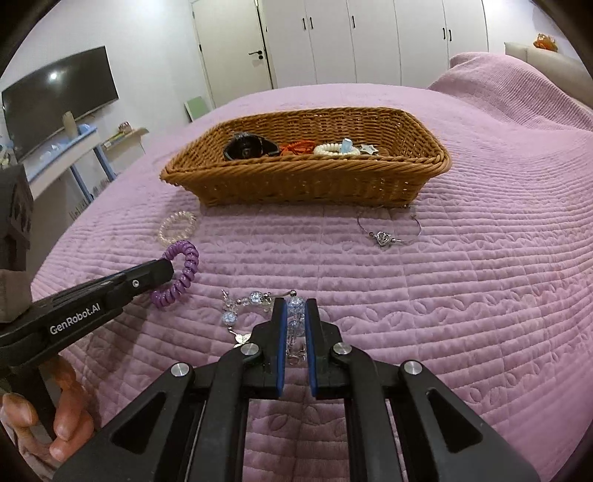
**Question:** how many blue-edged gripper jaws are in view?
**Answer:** Two

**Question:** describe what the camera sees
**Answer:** A gripper is over a quilted pinkish-purple bedspread with bracelets, a purple coiled band and a wicker basket on it, with white cabinets and a wall-mounted screen behind.

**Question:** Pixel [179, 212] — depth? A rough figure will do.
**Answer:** That's 25 centimetres.

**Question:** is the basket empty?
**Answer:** No, there are several small items in it.

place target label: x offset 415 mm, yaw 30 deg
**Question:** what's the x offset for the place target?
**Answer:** 415 mm

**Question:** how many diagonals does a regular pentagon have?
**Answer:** A regular pentagon has five diagonals.

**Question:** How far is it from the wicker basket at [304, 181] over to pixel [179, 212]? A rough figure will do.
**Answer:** Approximately 16 centimetres.

